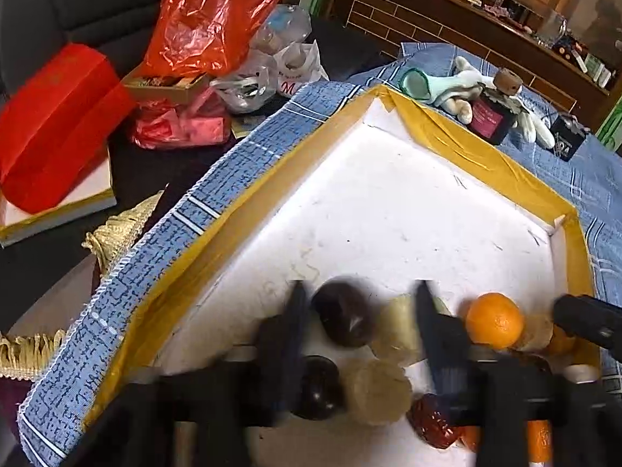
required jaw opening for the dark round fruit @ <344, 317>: 1.0 inches
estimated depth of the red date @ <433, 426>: 5.0 inches
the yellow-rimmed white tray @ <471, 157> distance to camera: 11.4 inches
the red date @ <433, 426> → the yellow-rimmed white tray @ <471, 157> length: 9.0 inches
